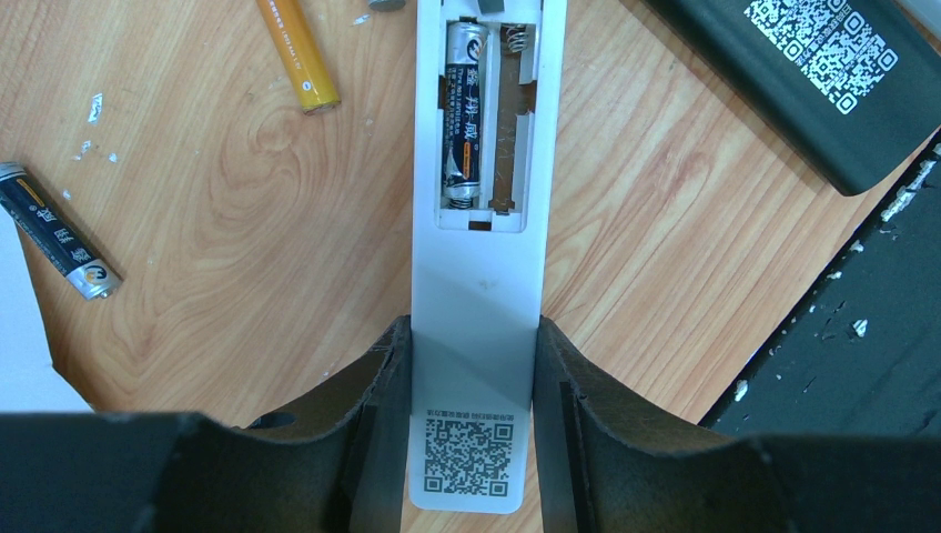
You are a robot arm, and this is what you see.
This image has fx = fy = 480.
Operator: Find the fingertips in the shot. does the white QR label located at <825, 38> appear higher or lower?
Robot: higher
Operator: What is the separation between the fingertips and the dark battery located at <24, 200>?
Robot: roughly 13 centimetres
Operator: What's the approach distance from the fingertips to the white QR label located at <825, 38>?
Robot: roughly 4 centimetres
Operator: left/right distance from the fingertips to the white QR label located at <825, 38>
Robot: right by 9 centimetres
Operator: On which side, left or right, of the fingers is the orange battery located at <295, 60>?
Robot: left
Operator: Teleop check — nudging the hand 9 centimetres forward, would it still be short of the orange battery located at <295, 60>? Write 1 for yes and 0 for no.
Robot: 0
